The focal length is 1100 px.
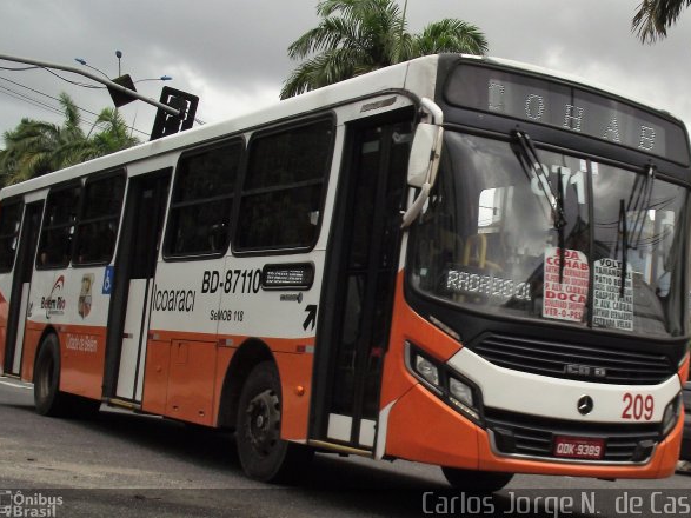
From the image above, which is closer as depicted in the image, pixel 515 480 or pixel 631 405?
pixel 631 405

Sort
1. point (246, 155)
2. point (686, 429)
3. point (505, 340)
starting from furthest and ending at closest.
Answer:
1. point (686, 429)
2. point (246, 155)
3. point (505, 340)

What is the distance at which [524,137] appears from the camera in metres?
7.68

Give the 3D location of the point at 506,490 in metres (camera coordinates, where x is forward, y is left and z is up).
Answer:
(10.89, -1.60, -2.29)

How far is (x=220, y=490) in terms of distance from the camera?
8524mm

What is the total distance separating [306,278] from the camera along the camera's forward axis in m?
8.67

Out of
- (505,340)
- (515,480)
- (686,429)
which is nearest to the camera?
(505,340)

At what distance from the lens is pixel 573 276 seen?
757cm

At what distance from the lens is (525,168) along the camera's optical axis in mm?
7635

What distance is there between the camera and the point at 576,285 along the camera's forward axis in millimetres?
7573

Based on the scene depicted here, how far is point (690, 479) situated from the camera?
54.2 ft

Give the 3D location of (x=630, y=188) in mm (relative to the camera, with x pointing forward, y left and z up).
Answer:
(8046, -2086, 513)

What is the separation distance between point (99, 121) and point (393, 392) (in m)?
39.6

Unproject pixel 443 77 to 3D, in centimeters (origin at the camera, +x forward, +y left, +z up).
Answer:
(774, -69, 128)

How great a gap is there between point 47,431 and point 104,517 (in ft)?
18.7

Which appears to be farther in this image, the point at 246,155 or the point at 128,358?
the point at 128,358

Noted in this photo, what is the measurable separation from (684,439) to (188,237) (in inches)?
422

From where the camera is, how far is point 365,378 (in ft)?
26.1

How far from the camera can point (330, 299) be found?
8361 mm

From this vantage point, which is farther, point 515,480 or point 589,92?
point 515,480

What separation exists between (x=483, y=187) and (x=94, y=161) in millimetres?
7679

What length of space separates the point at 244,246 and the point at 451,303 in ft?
9.63

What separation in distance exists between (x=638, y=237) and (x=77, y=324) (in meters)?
7.73
